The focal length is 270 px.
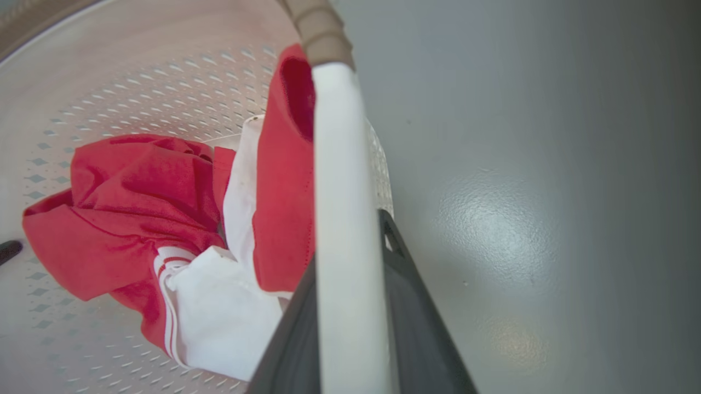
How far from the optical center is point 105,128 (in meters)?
0.187

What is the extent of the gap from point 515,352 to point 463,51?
0.667 ft

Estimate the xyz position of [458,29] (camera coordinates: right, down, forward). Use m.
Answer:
(0.076, -0.118, 0.186)

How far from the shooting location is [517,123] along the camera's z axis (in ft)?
0.562

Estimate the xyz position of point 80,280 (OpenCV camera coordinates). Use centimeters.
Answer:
(-17.0, 5.3, 16.2)

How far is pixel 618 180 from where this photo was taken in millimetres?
152

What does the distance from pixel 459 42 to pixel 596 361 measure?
0.723 ft

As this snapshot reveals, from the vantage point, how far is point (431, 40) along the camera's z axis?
0.628 feet

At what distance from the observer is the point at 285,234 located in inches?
4.51

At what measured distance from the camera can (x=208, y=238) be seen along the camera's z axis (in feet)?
0.560

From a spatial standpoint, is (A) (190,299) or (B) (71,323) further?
(B) (71,323)

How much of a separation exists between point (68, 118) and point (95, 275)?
0.108 meters

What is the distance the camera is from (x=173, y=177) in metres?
0.172

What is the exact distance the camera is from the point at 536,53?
0.554ft

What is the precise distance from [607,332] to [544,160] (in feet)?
0.356

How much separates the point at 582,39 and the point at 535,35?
0.027 m

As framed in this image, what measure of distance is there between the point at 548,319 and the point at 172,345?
235 mm

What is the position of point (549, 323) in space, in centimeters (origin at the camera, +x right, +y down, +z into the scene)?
(12.3, 7.9, 16.2)

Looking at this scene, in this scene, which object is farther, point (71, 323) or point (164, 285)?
point (71, 323)

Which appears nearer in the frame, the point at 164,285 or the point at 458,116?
the point at 164,285

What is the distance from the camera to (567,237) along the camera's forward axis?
0.160 meters
